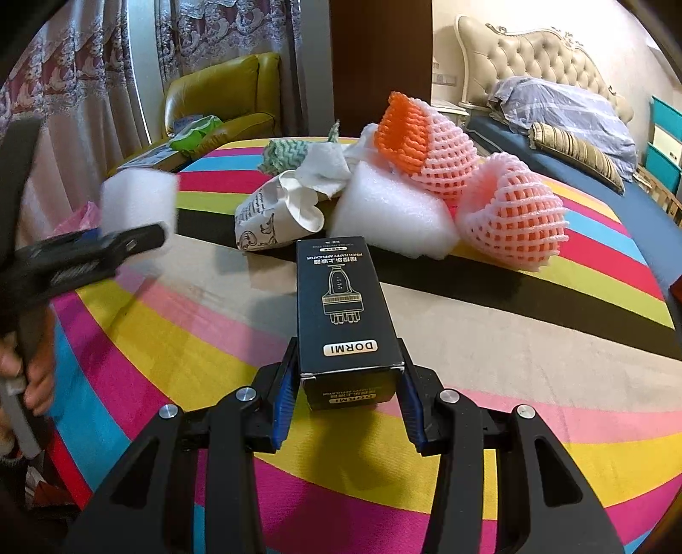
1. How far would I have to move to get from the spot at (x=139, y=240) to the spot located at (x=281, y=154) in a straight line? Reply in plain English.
About 13.1 cm, straight-line.
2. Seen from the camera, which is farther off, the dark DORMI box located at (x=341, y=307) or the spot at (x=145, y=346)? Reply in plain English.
The farther one is the spot at (x=145, y=346).
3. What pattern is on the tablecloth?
colorful stripes
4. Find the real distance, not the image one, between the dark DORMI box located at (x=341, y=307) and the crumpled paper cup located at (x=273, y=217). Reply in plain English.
Estimated: 9.2 cm.
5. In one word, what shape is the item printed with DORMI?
rectangular
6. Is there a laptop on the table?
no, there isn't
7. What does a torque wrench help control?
how tightly a bolt is turned
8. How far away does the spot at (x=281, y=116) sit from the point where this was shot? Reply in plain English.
Around 145.6 cm.
